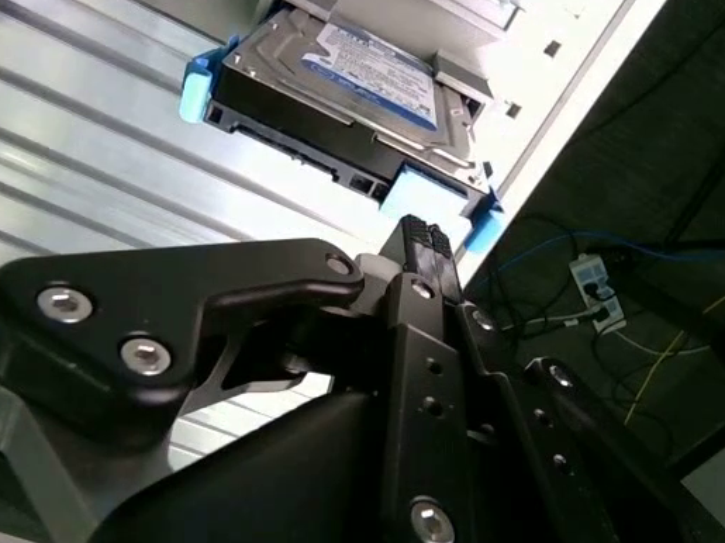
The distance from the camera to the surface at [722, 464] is 1.556 m.
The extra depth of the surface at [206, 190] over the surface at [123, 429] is 0.311 m.
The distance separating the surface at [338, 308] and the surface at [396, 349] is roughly 0.025 m.
